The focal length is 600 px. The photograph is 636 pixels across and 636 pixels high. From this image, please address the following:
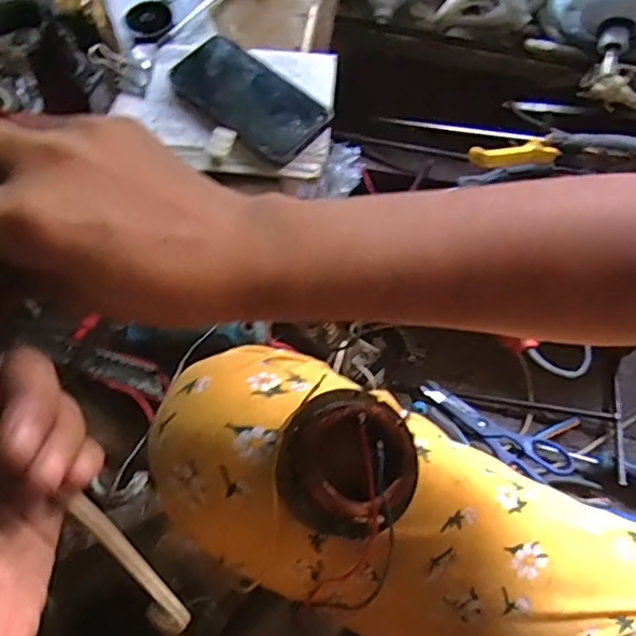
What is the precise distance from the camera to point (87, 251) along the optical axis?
20.5cm

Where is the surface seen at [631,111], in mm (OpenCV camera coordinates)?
(387, -256, 737)

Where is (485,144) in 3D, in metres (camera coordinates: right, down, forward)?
(0.218, -0.226, 0.776)

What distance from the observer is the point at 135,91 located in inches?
23.62

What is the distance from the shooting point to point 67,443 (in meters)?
0.210

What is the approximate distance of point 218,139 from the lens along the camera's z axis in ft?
1.855

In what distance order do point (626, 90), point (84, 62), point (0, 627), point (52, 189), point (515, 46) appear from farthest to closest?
point (515, 46)
point (626, 90)
point (84, 62)
point (52, 189)
point (0, 627)

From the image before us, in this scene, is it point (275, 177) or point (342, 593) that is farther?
point (275, 177)

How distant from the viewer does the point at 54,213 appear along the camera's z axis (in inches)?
7.75

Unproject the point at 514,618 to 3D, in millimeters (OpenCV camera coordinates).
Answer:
(117, 179, 355)

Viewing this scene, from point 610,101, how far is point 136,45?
56.8 centimetres

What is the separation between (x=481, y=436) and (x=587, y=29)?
518 mm

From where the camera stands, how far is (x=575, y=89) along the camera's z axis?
30.04 inches

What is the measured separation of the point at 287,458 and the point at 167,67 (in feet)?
1.527

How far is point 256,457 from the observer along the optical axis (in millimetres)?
342

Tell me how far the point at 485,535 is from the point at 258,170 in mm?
374

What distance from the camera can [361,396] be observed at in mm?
333

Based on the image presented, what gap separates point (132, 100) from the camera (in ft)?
1.959

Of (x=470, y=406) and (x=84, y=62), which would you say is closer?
(x=84, y=62)

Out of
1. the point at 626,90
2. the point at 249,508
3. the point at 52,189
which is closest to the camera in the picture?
the point at 52,189

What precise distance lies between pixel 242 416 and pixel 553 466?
532mm

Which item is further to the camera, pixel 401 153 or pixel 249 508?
pixel 401 153

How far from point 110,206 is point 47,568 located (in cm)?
12.8
